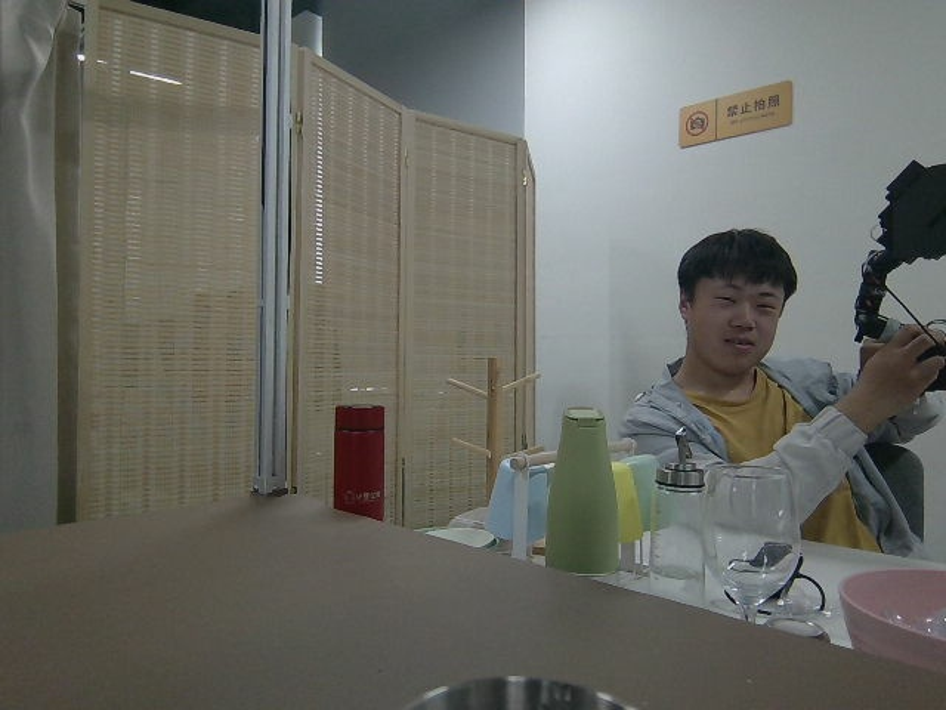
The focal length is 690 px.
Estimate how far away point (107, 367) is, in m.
1.27
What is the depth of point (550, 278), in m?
2.90
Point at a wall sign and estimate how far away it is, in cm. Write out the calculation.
Location: (757, 110)
Endpoints: (680, 126), (791, 102)
Span in pixels = sqrt((791 - 680)**2 + (126 - 102)**2) = 114 px
Actual span ~ 38.2 cm
Distance from the camera = focal length * actual span / span in pixels = 690 * 38.2 / 114 = 231.2 cm
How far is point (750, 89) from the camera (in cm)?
236.5
